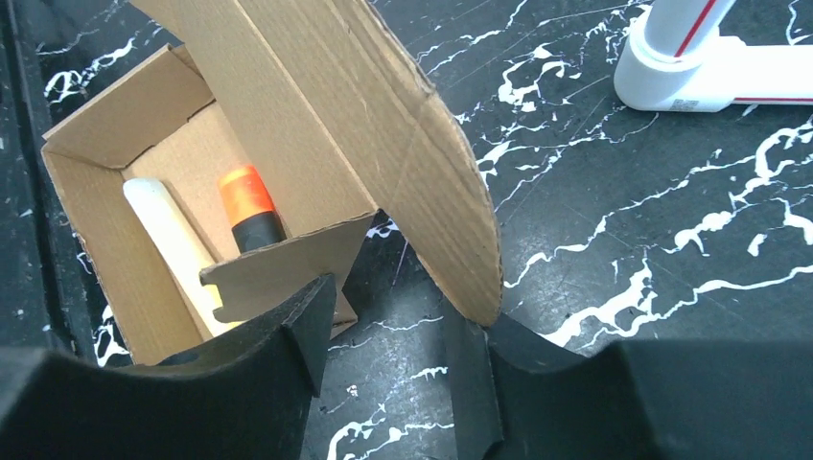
how far in front of the tool tip is the paper box at (x=329, y=114), along the approach
(Unit: cm) Tell me briefly.

I'd say 2.4 cm.

What advance is still needed to bring the fingertips level with the orange marker at (x=243, y=194) (cm)? Tell me briefly.

I'd say 9.2 cm.

Determine whether the gripper is lined up with the paper box at (x=329, y=114) to a tolerance of 3.7 cm. Yes or no?

No

Relative to my fingertips, how far to the side is the orange marker at (x=243, y=194) (cm)? Tell me briefly.

Should be 8.6 cm to the left.

